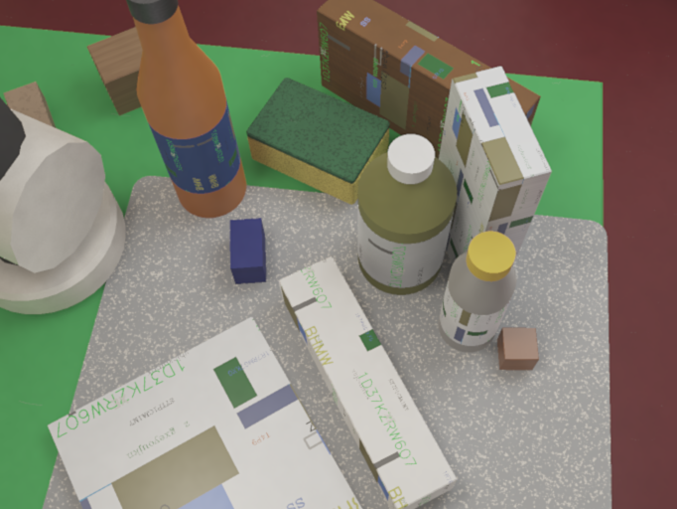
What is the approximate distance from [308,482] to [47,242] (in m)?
0.252

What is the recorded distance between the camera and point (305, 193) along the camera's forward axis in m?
0.676

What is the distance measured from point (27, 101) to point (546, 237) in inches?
18.34

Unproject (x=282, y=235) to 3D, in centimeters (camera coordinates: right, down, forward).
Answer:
(-4.7, -1.6, 65.8)

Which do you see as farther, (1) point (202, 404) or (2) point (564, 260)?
(2) point (564, 260)

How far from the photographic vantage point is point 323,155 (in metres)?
0.645

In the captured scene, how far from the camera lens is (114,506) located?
1.811ft

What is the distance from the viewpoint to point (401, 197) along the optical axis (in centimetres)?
52.7

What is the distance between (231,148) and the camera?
24.03 inches

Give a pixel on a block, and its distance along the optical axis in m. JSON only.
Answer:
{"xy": [247, 251], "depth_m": 0.619}

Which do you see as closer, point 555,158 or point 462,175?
point 462,175

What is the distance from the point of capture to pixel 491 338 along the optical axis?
0.601 m

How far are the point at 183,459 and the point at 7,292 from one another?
18.8cm

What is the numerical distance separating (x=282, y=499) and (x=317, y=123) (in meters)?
0.302

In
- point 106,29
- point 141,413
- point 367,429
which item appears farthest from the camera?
point 106,29

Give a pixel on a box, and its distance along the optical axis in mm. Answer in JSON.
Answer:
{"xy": [366, 388], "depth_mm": 558}

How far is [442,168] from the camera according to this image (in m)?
0.547

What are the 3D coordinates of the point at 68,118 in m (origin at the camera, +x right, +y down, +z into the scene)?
(-0.246, -0.123, 0.720)

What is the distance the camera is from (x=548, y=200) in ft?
2.199
